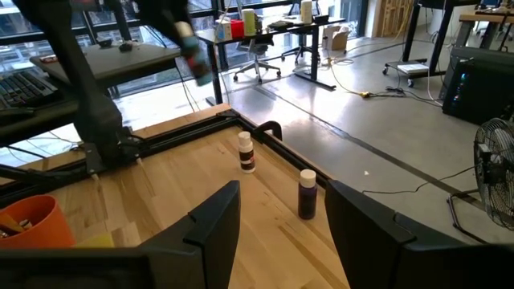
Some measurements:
right of the claw: the dark purple bottle at [307, 188]? Return a boolean. -> True
Compute the distance along the gripper's forward axis from the finger tips to the dark purple bottle at [307, 188]. Roughly is fine. -> 30 cm.
